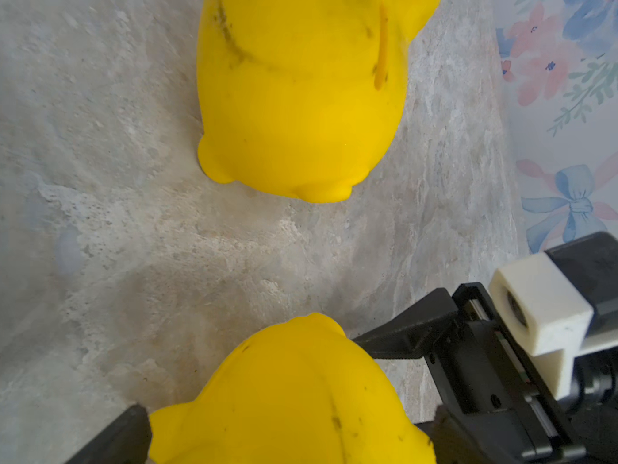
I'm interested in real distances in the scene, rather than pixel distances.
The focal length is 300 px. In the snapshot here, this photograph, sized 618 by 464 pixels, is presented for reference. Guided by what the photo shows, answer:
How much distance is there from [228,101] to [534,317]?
0.148m

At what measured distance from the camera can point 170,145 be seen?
0.516ft

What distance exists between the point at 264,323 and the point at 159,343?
0.064m

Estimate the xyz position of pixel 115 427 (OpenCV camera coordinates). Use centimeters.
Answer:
(-5.4, 5.1, 7.6)

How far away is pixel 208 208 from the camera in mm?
168

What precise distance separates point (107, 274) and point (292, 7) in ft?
0.425

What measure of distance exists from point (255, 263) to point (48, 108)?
0.121m

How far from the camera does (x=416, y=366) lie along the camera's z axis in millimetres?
304

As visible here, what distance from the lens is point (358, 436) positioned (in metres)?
0.102

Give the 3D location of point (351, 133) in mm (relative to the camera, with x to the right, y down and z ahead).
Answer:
(16, -36, 120)

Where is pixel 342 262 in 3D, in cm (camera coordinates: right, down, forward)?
(2.6, 2.4, 24.1)

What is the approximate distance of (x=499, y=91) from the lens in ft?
1.718

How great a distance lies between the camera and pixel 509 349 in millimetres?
182

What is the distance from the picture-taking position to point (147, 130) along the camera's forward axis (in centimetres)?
15.0

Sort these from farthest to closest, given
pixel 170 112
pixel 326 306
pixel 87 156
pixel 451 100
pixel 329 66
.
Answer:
1. pixel 451 100
2. pixel 326 306
3. pixel 170 112
4. pixel 87 156
5. pixel 329 66

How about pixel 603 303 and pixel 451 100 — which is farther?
pixel 451 100

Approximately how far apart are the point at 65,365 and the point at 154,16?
16.6 cm

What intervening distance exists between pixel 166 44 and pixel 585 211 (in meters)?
0.705

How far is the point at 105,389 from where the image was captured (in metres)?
0.128

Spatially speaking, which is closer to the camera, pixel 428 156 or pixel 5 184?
pixel 5 184

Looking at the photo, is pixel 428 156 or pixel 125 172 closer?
pixel 125 172

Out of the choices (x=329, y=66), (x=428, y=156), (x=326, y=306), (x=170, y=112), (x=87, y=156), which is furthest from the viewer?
(x=428, y=156)

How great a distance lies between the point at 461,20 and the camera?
43.4 cm
